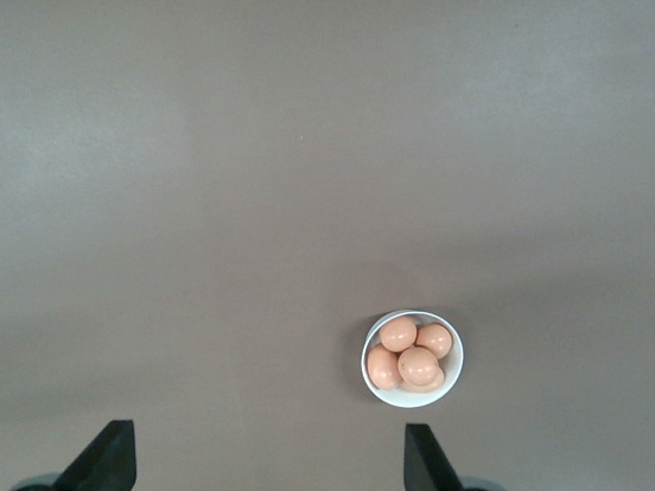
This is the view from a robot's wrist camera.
> Does the bowl seen at (398, 397) measure under 70mm across?
no
> Along the camera's axes, how far is it from the bowl seen at (398, 397) to the smooth tan-orange egg seen at (434, 336) in each of left/right, up/down and forward/back?
40mm to the right; 74mm up; 11mm back
